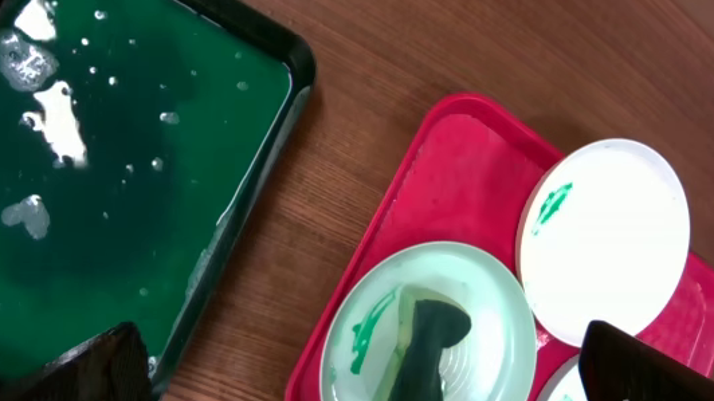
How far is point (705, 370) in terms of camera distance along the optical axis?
44.7 cm

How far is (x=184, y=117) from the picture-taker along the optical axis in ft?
0.946

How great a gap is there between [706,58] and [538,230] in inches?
11.78

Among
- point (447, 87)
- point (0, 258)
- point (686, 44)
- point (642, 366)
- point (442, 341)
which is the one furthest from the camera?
point (686, 44)

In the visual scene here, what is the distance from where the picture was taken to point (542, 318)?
0.366m

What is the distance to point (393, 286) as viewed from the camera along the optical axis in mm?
335

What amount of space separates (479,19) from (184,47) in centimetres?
23.8

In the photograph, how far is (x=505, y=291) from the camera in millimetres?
355

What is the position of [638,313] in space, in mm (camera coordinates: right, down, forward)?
(259, 104, 394)

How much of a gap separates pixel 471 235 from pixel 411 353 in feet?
0.350

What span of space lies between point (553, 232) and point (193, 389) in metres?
0.308

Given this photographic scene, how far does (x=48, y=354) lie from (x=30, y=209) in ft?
0.290

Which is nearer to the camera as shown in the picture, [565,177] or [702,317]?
[565,177]

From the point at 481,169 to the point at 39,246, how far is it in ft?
1.033

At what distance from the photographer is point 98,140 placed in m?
0.273

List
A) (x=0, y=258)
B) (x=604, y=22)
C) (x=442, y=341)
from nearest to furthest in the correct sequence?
(x=0, y=258) → (x=442, y=341) → (x=604, y=22)

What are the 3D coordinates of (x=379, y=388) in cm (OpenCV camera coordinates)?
(1.7, 14.2, 33.1)

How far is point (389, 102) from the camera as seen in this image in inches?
13.35

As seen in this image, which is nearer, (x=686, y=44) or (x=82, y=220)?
(x=82, y=220)

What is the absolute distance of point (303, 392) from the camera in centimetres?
31.6

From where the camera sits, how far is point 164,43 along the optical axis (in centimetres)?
28.4

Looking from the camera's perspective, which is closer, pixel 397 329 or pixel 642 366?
pixel 642 366

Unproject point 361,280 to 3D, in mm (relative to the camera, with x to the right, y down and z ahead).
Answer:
(4, 58, 318)
